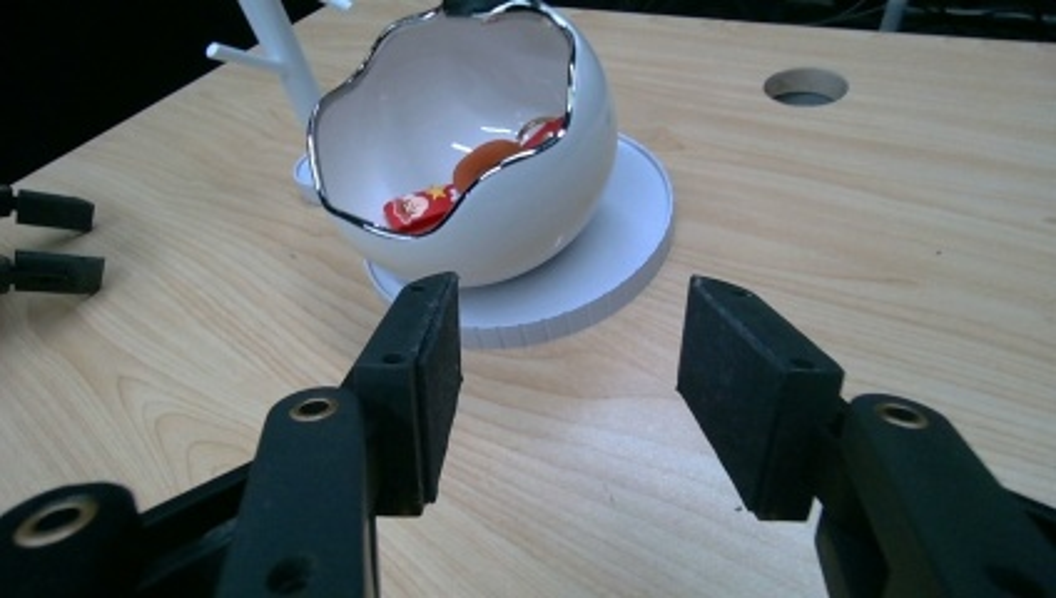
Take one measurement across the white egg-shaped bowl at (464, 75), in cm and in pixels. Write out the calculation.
True span ≈ 13.2 cm
Opposite edges: (315, 177), (612, 113)
Span in pixels = √((612 - 315)² + (177 - 113)²) = 304 px
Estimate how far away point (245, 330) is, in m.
0.289
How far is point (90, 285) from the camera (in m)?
0.326
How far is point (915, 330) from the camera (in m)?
0.217
